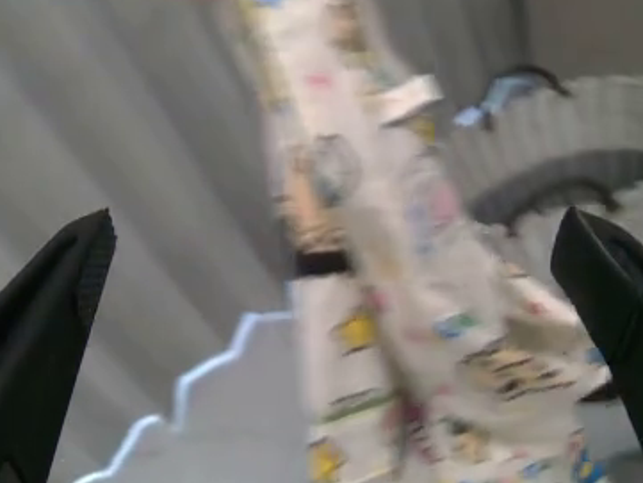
- Which is the far one, the surface at column 113, row 166 or the surface at column 209, row 257?
- The surface at column 209, row 257
- Tell me the distance between the camera and the surface at column 146, row 453. Measure in cm. Say it as you would aloud.
- One hundred thirty-eight centimetres
- How far from the camera would you say the surface at column 211, row 209 is, in cm? Say it as you would aloud.
- One hundred forty centimetres
